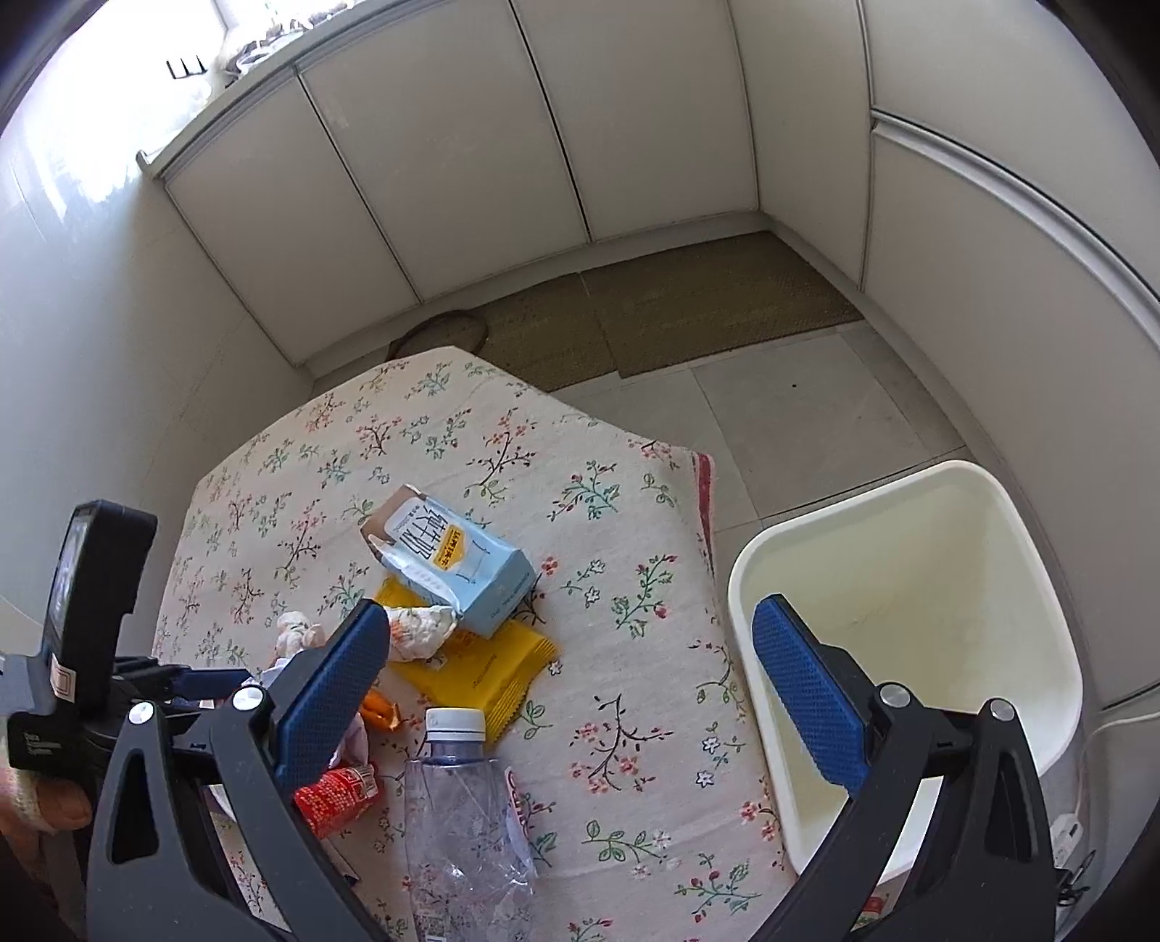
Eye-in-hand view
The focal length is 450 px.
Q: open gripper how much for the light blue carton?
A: 55 millimetres
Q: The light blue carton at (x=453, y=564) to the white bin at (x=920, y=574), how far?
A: 387 millimetres
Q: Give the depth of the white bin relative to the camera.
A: 303 millimetres
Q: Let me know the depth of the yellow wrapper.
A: 235 millimetres
